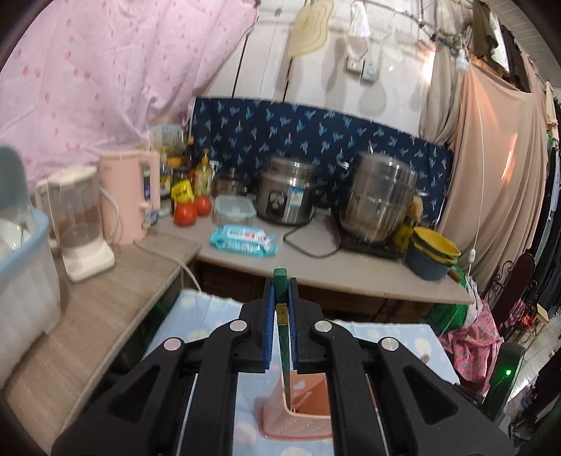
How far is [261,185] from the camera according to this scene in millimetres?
841

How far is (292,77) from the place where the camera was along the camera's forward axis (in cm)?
95.4

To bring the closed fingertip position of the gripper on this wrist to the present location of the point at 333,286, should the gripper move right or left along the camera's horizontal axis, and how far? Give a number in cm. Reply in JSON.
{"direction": "right", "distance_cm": 14.9}

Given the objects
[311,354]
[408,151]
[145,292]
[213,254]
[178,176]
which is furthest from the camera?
[408,151]

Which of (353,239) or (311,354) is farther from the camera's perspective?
(353,239)

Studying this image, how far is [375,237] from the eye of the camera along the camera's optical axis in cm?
76.3

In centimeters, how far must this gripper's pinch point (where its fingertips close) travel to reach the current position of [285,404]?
13.6

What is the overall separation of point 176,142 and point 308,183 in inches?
27.35

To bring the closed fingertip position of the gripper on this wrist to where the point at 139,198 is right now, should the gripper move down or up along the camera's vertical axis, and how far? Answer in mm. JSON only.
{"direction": "up", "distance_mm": 113}

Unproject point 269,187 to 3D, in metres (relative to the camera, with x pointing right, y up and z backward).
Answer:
(-0.043, 0.152, -0.811)

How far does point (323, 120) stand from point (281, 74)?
1.207ft

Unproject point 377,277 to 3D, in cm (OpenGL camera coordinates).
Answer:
(32.0, -16.4, -64.9)

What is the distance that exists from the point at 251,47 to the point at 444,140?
1204mm

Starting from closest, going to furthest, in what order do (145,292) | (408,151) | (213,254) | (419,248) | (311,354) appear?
(311,354) → (145,292) → (213,254) → (419,248) → (408,151)

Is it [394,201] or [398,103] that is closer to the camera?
[394,201]

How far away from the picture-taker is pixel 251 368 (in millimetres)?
63

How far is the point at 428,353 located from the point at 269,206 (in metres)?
0.728

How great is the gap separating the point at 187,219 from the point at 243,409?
0.607m

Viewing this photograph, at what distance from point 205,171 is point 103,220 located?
1.808 ft

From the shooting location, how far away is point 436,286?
25.59 inches

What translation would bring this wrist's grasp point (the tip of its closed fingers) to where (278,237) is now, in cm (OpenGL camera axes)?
(-0.7, -0.2, -63.2)

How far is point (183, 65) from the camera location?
26.34 inches

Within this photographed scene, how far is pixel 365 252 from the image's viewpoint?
767 millimetres

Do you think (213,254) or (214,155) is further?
(214,155)

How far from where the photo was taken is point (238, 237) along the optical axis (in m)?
0.628

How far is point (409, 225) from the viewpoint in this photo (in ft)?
2.808

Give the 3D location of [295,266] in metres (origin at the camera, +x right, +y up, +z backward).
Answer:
(0.044, -0.114, -0.625)
